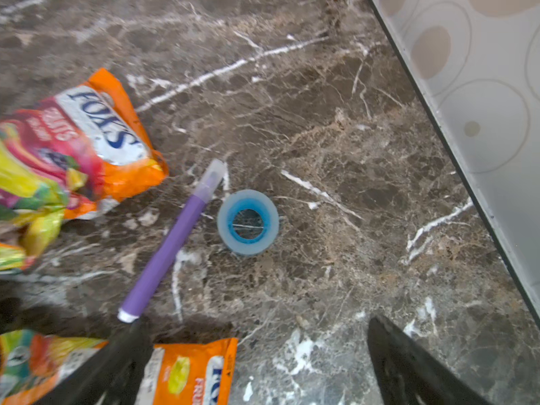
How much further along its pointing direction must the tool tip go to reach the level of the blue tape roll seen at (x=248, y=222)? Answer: 10.7 cm
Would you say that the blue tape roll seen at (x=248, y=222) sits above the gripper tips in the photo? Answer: yes
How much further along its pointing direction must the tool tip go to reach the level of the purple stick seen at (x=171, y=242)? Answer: 8.1 cm
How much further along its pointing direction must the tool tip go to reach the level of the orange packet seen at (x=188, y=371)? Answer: 2.0 cm
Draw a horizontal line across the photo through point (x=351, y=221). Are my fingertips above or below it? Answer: below
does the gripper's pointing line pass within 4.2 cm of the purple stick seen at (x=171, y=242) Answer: no
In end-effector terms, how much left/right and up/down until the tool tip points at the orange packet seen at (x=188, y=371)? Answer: 4.5 cm left, then 6.6 cm down
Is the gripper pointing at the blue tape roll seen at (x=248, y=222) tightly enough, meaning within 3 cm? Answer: yes
